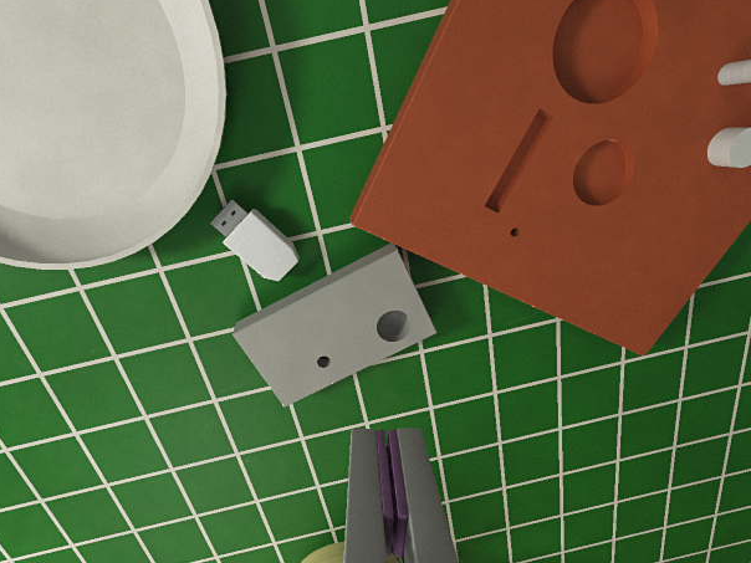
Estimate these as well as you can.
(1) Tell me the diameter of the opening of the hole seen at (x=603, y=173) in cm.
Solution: 2.7 centimetres.
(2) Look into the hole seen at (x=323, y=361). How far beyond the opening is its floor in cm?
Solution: 0.8 centimetres.
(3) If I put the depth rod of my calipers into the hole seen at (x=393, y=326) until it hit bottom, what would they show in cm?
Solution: 0.9 centimetres.
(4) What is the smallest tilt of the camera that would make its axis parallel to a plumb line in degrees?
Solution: 22 degrees.
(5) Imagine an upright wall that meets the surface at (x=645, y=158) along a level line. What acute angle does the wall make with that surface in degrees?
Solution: 90 degrees.
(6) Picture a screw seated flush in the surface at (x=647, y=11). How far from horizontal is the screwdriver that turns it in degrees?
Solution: 1 degree.
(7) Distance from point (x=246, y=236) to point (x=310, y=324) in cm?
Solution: 4.8 centimetres.
